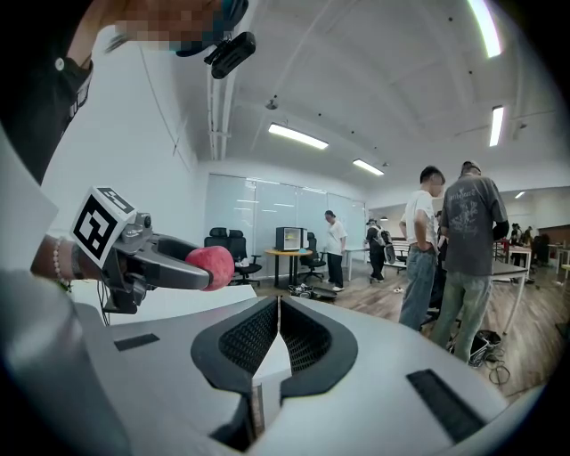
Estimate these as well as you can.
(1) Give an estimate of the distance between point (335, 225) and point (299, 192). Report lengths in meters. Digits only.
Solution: 1.273
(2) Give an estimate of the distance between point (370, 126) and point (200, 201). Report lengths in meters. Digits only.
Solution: 4.098
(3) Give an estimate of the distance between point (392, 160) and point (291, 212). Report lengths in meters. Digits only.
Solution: 3.858
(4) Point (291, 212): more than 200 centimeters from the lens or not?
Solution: yes
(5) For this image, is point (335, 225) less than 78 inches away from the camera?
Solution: no
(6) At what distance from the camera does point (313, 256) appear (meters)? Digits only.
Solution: 3.071
